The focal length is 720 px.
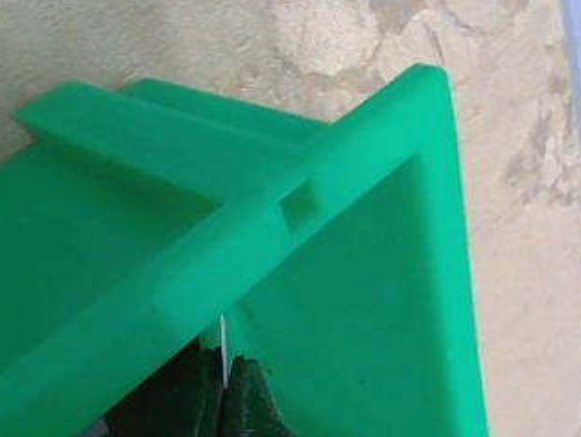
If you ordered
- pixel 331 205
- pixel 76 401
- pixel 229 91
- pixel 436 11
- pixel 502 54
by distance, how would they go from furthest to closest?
pixel 502 54 → pixel 436 11 → pixel 229 91 → pixel 331 205 → pixel 76 401

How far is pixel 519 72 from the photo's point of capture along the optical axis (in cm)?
28.7

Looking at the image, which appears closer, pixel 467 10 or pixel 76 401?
pixel 76 401

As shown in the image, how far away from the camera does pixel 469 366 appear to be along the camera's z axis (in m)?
0.149

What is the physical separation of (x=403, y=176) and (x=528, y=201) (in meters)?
0.221

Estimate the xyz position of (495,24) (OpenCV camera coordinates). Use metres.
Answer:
(0.074, -0.070, 0.266)

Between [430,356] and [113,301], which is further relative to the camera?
[430,356]

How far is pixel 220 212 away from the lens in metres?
0.098

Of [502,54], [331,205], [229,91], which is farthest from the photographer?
[502,54]

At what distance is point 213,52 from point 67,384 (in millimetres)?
114

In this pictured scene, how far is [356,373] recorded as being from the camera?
167 millimetres

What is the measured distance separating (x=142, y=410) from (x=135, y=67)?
8.9 cm

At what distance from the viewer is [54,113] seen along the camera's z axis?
0.470ft

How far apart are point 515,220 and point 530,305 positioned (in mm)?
59

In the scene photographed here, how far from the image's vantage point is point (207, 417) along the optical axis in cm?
10.3

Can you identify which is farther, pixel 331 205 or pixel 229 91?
pixel 229 91

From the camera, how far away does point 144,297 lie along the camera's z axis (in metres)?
0.089

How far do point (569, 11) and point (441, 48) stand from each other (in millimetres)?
90

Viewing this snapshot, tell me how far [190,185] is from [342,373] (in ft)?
0.263

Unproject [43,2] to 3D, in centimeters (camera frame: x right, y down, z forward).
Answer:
(-5.0, -4.4, 14.6)

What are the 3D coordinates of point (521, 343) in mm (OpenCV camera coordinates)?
(115, 63, 362)

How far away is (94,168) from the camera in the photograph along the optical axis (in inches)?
5.22

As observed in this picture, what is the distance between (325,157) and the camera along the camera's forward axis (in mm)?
104
